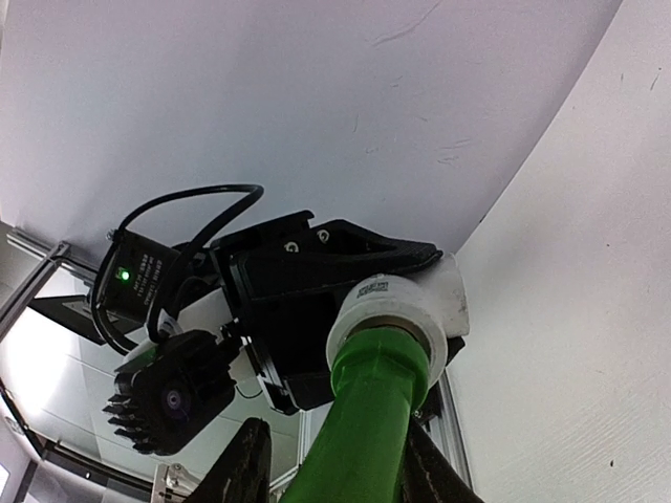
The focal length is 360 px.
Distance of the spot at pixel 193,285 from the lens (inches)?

8.3 inches

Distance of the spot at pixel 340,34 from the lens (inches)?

17.8 inches

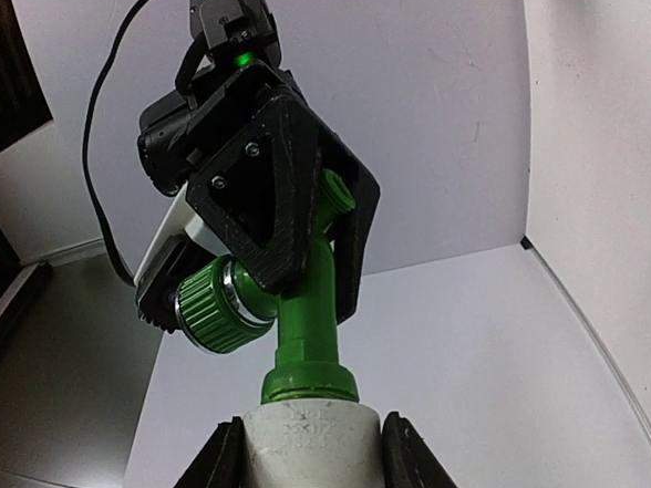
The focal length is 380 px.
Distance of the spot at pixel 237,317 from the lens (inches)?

5.8 inches

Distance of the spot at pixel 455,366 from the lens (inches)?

24.7 inches

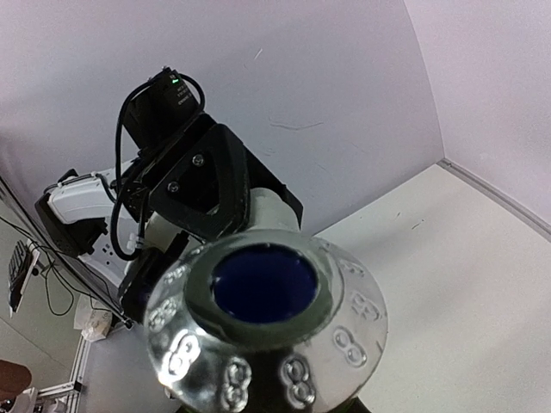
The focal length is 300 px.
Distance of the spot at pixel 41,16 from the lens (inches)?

15.7 inches

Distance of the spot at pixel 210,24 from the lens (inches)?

19.7 inches

